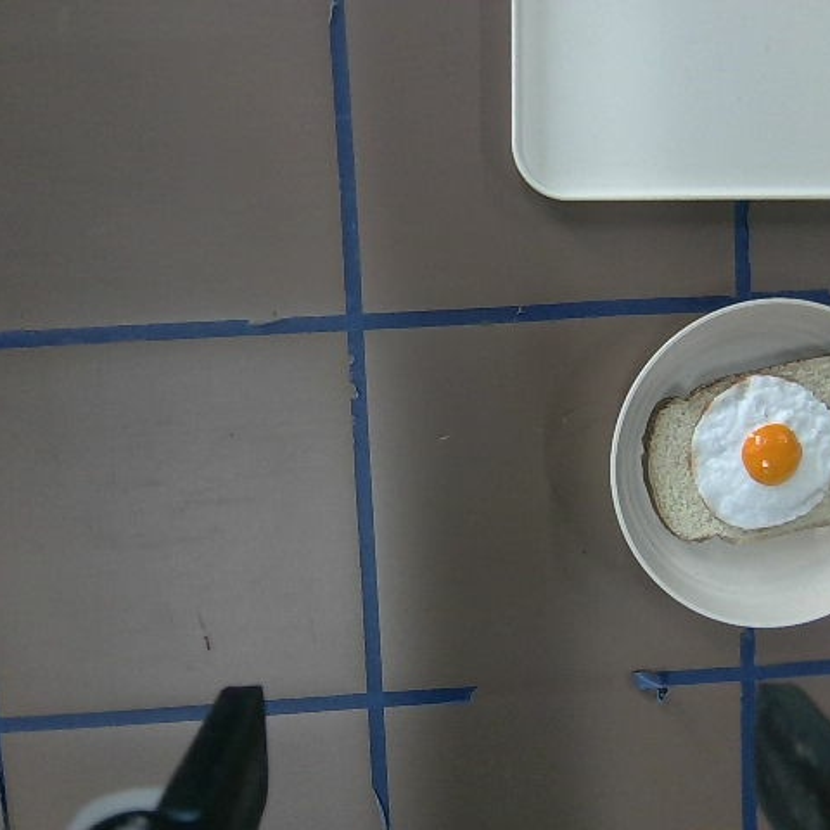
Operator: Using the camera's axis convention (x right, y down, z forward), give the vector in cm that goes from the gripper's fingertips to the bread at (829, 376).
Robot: (22.2, -8.3, 32.3)
